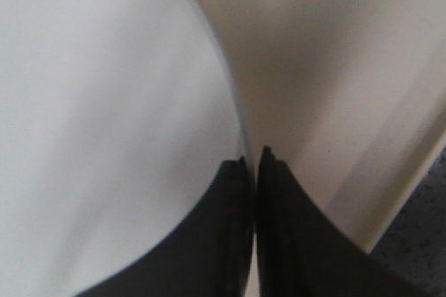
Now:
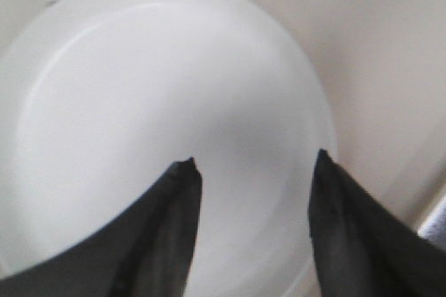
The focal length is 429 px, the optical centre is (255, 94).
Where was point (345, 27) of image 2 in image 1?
out of view
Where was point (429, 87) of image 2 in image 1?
[403, 31]
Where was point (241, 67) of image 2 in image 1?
[162, 32]
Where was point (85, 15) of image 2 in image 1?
out of view
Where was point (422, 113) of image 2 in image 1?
[396, 67]
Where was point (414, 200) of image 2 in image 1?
[391, 178]
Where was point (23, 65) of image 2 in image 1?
out of view
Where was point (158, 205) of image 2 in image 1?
on the gripper
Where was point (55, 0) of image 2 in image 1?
out of view
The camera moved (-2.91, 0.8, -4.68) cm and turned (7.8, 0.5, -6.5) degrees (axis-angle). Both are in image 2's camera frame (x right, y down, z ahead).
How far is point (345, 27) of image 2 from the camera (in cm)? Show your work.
Same point in image 1: out of view, so can't triangulate
Depth by eye ≈ 21.4 cm
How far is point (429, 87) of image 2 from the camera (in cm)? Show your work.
Same point in image 1: (403, 31)
Lens distortion: small
With the camera's turn undone = (403, 31) rotated by (-7.8, -0.5, 6.5) degrees = (400, 107)
Shift in x = 400 − 429 = -29 px
Pixels from centre = 400 − 255 = 145 px
Depth = (focal length × move right − pixels from centre × move ahead) ÷ shift = (429 × (-2.91) − 145 × (-4.68)) ÷ (-29) = (-1248.39 − (-678.6)) ÷ (-29) = -569.79 ÷ (-29) = 19.6 cm
